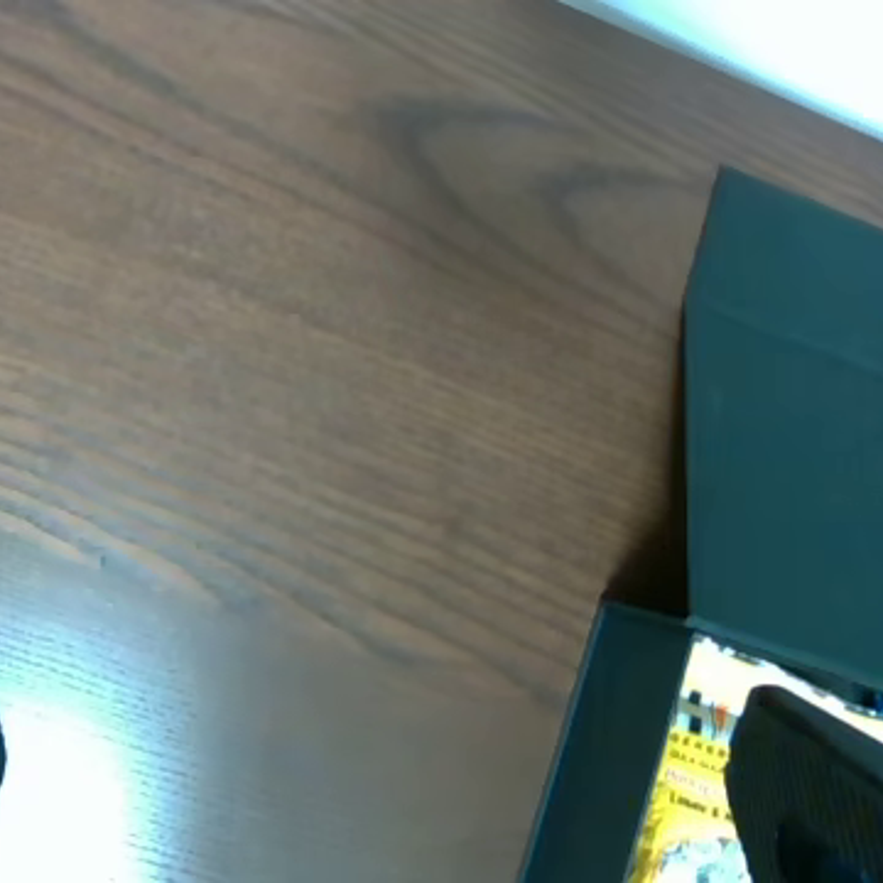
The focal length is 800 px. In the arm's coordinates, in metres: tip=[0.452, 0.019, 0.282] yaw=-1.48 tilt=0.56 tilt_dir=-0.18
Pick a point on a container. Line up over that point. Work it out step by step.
Container: pixel (857, 491)
Where the gripper would land: (257, 564)
Offset right in the image ≈ 0.289 m
Offset up in the image ≈ 0.037 m
Image right, in the arm's axes = (cos(yaw), sin(yaw)) = (cos(-1.48), sin(-1.48)) = (0.091, -0.996)
Image up, in the arm's axes = (-sin(yaw), cos(yaw)) = (0.996, 0.091)
Move = offset right × image right + offset up × image up = 0.289 × (0.091, -0.996) + 0.037 × (0.996, 0.091) = (0.063, -0.284) m
Goal = tip + move = (0.452, 0.019) + (0.063, -0.284) = (0.515, -0.265) m
Length of the move = √(0.063² + (-0.284)²) = 0.291 m
Lined up before moving (within 0.02 m)? 0.291 ≥ 0.02, so no
